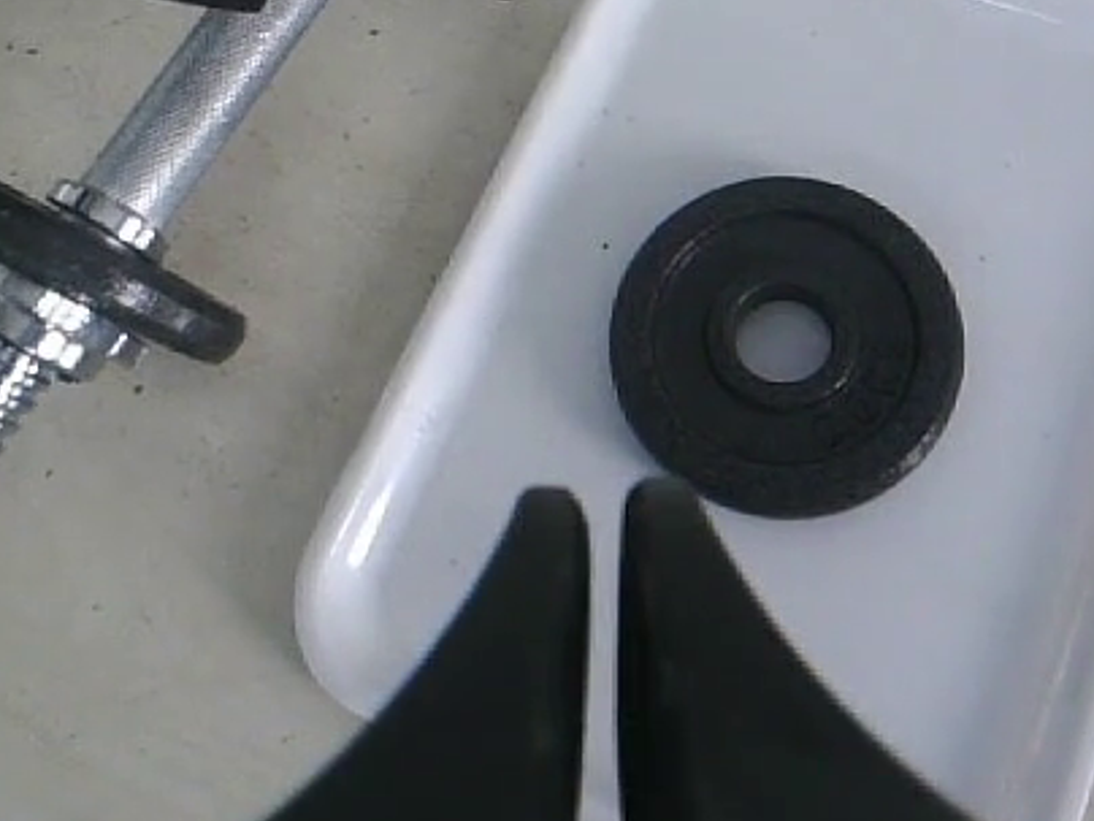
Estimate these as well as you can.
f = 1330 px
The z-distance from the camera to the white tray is 15.5 inches.
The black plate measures 3.7 inches across.
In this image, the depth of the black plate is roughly 13.8 inches.
